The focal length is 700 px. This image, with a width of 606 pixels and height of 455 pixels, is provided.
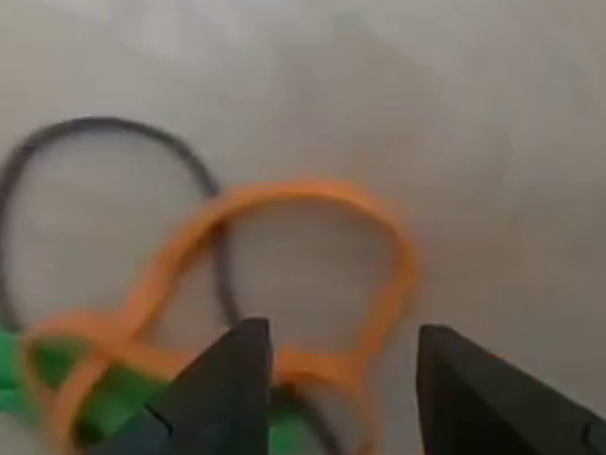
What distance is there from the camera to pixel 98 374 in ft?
0.423

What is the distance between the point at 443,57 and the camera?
12.0 centimetres

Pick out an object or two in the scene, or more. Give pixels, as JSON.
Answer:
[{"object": "orange band", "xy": [292, 257]}]

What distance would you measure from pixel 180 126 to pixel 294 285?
35 mm

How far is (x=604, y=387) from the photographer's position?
13.0 centimetres

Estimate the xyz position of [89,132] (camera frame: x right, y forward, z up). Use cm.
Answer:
(-3.8, 12.5, 1.7)

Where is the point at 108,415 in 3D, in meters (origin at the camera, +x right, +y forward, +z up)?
(-0.037, 0.132, -0.036)

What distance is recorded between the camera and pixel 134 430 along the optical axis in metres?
0.068

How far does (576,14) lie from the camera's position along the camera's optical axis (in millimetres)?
118

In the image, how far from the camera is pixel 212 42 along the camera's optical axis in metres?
0.121

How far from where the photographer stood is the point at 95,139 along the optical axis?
0.410 ft

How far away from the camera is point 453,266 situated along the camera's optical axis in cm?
12.6

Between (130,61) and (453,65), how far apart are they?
56mm

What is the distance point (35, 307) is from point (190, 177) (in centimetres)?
3.9
